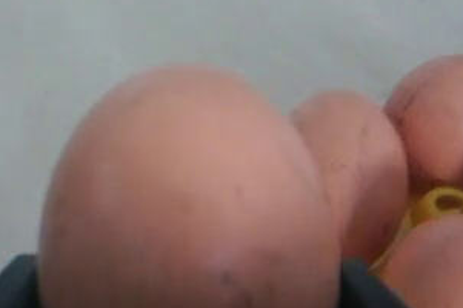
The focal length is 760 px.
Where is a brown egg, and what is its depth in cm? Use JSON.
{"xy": [189, 247], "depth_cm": 9.0}
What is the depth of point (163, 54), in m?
0.37
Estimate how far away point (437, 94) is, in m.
0.23
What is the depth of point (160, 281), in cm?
9.0
